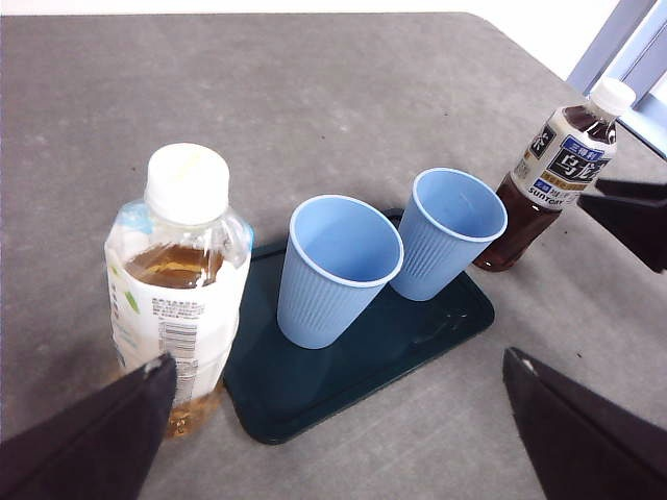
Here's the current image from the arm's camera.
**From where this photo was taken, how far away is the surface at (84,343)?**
Roughly 13.4 inches.

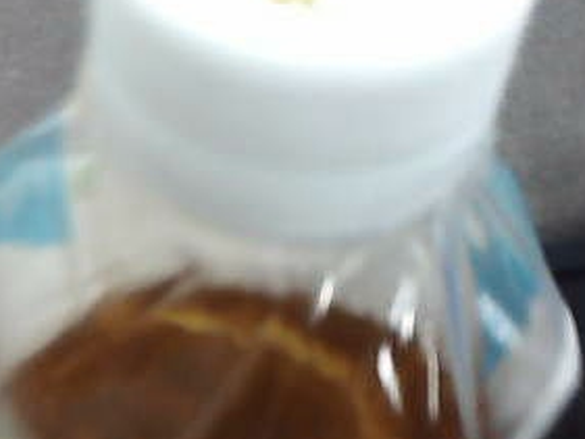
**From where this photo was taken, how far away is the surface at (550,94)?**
Roughly 14.0 inches.

